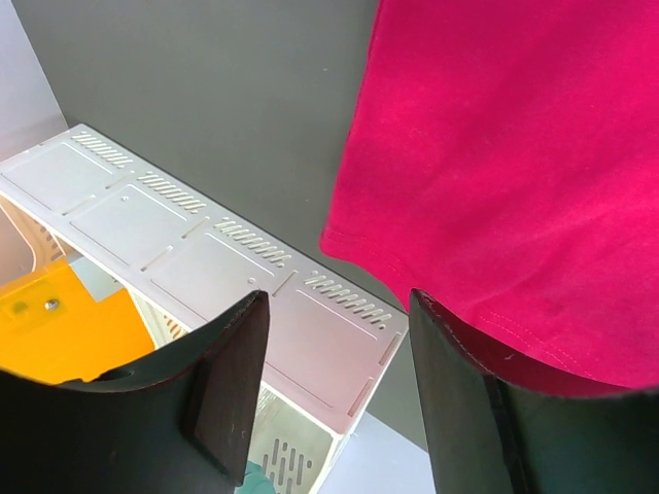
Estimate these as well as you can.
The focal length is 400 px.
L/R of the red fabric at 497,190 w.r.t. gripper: Right
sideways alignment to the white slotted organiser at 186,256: 102 millimeters left
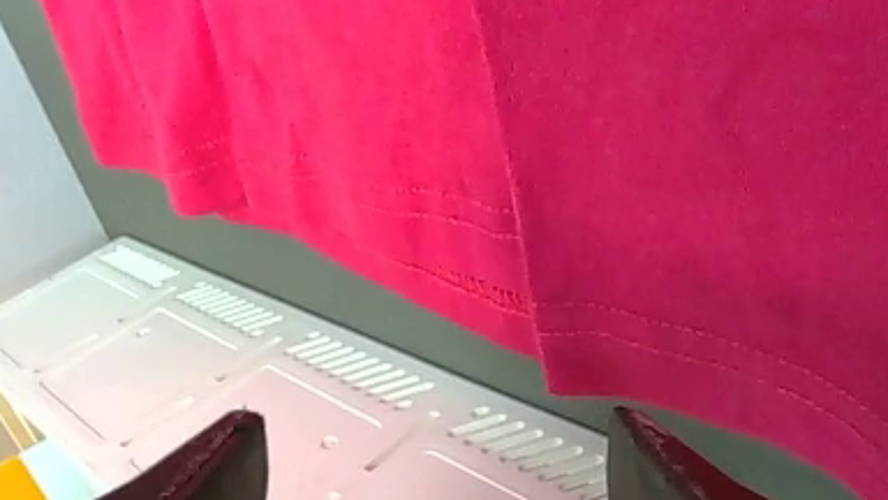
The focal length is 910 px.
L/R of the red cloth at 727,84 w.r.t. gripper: Right
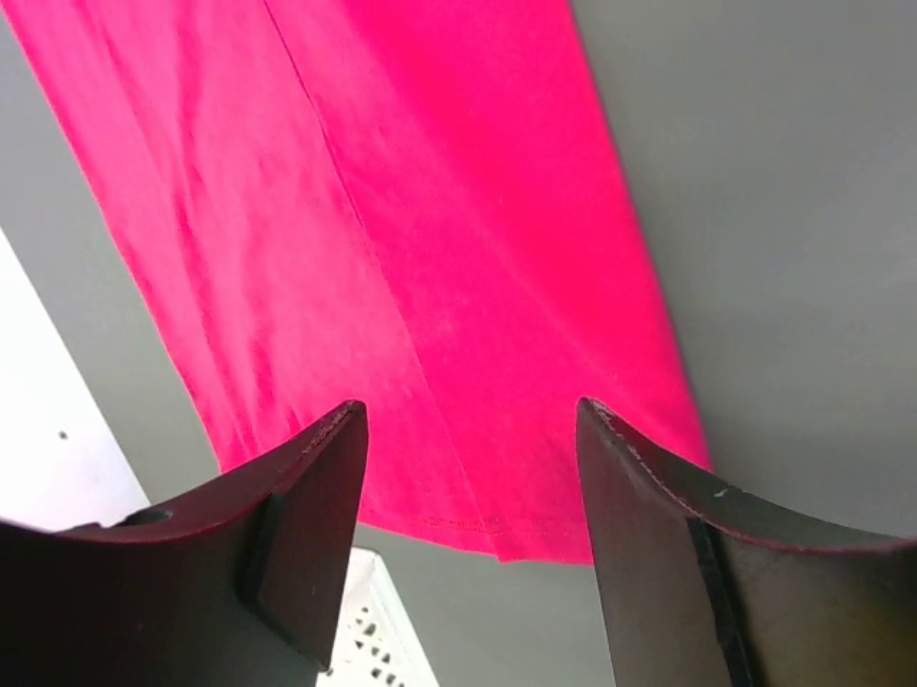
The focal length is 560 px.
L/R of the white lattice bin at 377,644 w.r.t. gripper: Left
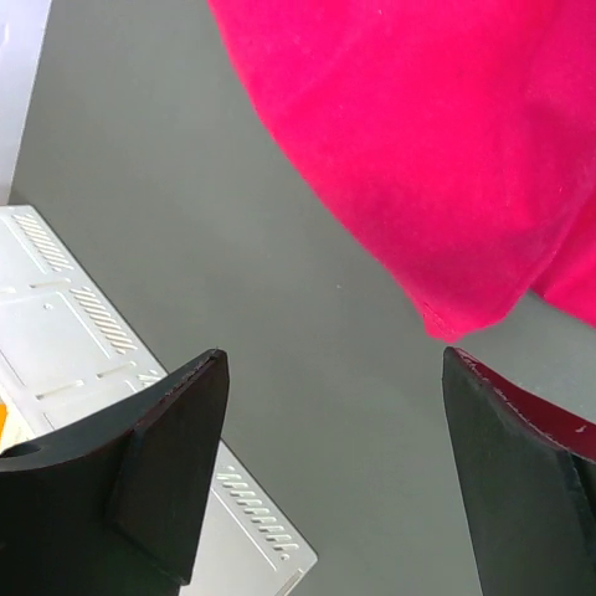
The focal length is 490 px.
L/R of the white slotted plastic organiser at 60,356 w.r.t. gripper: Left
